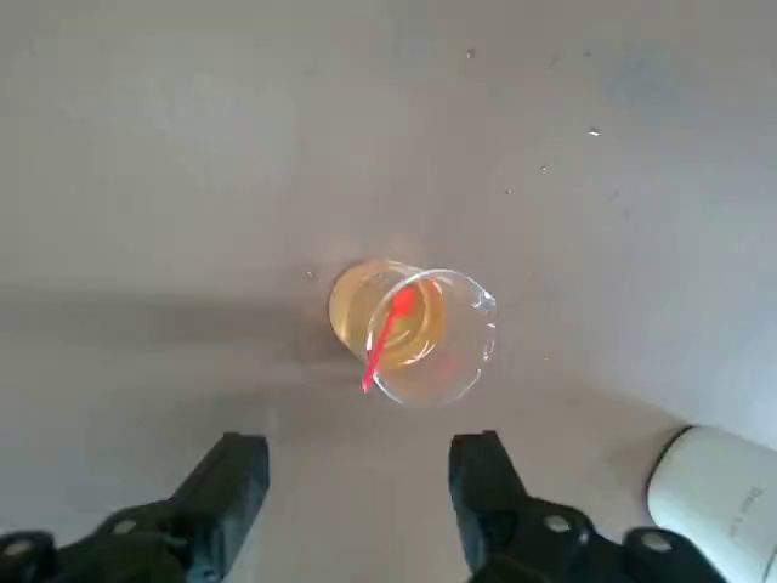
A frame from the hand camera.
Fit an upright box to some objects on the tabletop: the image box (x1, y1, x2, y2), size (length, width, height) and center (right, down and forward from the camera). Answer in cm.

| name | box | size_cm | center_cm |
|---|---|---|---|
| clear glass cup | [329, 260, 495, 406] | [7.8, 7.6, 9.1] | [0.9, 2.0, 29.9] |

